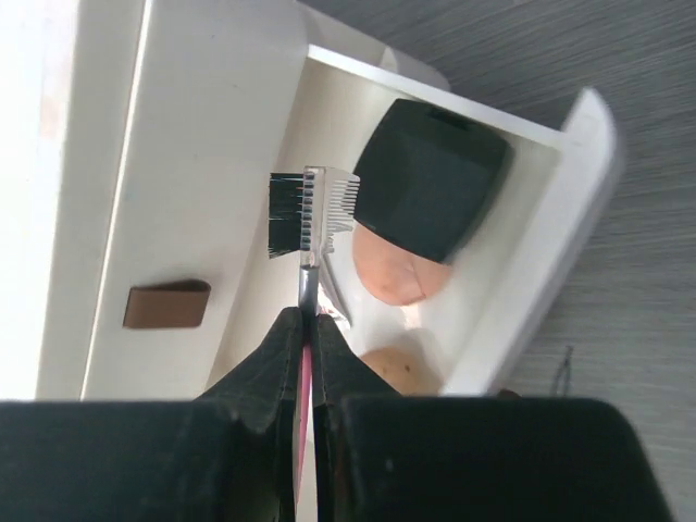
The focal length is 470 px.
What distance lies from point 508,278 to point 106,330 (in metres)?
0.16

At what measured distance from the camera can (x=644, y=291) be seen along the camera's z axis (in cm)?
27.4

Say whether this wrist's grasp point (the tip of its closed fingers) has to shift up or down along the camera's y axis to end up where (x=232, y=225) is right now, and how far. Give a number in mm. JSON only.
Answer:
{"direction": "up", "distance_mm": 37}

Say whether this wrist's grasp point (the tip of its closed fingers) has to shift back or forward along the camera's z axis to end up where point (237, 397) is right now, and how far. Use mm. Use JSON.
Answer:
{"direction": "back", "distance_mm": 70}

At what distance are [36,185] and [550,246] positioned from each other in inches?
6.88

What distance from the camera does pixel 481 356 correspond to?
17.9 cm

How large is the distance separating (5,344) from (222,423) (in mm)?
234

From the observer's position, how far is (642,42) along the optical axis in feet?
0.86

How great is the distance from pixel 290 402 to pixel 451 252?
15.6 centimetres

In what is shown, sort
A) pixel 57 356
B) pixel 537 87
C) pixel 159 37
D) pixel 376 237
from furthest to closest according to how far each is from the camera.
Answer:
pixel 537 87
pixel 376 237
pixel 57 356
pixel 159 37

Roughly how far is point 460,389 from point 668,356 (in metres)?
0.16

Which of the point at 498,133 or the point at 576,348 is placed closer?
the point at 498,133

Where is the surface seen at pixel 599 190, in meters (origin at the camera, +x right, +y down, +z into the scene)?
(0.081, -0.023, 0.157)

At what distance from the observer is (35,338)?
17.0 cm

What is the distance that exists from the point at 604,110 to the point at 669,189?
14.7 cm

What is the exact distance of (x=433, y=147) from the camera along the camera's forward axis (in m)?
0.22

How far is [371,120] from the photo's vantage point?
0.863 feet

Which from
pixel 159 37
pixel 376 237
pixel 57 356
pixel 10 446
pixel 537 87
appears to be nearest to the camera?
pixel 10 446

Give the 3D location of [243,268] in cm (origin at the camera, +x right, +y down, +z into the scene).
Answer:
(-5.4, 0.4, 23.6)

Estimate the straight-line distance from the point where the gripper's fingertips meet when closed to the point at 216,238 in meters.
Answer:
0.09

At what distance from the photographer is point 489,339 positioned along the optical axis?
0.18 m

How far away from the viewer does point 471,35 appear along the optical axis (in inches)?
12.33

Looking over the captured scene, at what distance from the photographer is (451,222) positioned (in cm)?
21.8

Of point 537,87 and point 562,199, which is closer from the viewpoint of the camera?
point 562,199

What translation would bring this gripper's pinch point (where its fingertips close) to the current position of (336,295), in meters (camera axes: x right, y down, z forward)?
(0.006, 0.001, 0.140)

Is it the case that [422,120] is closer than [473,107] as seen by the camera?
No

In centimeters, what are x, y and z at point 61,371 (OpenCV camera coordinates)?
(-11.6, 4.5, 18.1)
